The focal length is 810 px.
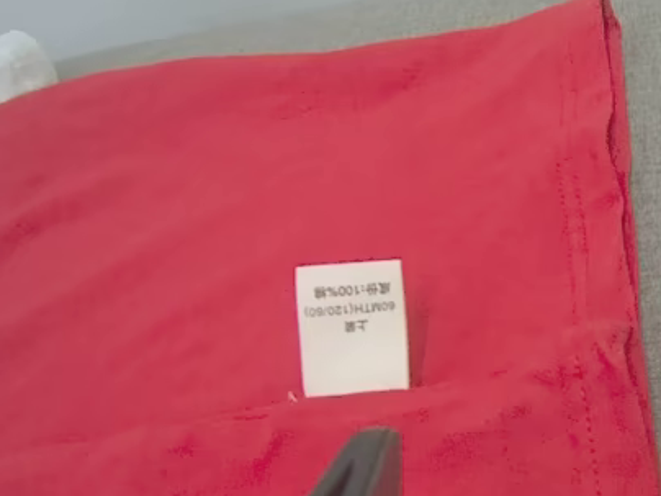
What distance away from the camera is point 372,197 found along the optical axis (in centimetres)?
26.8

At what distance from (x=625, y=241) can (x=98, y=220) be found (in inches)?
7.17

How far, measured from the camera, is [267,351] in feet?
0.768

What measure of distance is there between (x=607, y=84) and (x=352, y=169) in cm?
8.7

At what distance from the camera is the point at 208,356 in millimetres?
241

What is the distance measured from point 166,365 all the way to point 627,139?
0.494ft

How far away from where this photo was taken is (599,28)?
0.918 feet

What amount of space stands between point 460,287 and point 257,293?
0.202ft

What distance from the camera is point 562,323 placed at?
19.8 cm

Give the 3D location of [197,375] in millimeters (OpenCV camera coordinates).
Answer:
(-36, 35, 238)

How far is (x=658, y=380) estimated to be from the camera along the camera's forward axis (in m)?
0.180

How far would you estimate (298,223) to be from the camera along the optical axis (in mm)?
270

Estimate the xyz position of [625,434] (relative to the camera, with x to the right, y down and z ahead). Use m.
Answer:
(0.061, 0.038, 0.161)

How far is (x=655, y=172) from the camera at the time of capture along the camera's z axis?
0.764 ft

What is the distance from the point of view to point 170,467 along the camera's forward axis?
213 millimetres

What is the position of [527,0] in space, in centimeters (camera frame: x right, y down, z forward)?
(8.0, -10.2, 34.8)

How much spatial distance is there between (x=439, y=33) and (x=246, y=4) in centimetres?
30.0
